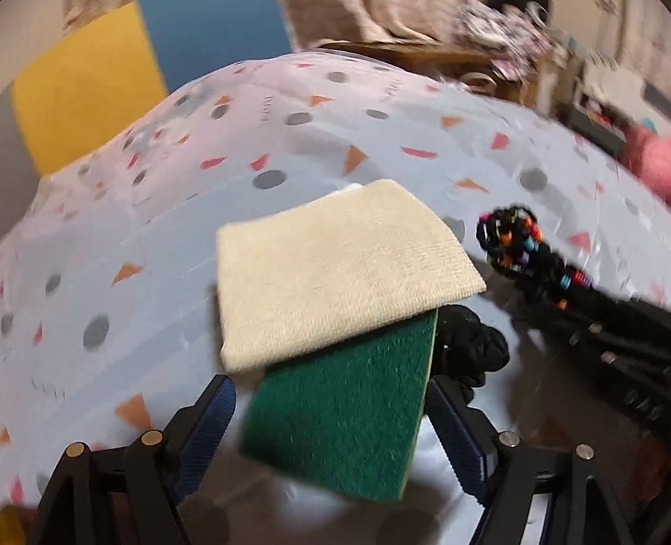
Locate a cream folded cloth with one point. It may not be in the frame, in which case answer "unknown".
(336, 270)
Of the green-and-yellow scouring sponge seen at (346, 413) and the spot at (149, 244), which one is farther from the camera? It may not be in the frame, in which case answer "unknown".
The spot at (149, 244).
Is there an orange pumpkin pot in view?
No.
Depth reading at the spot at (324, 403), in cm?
10.2 cm.
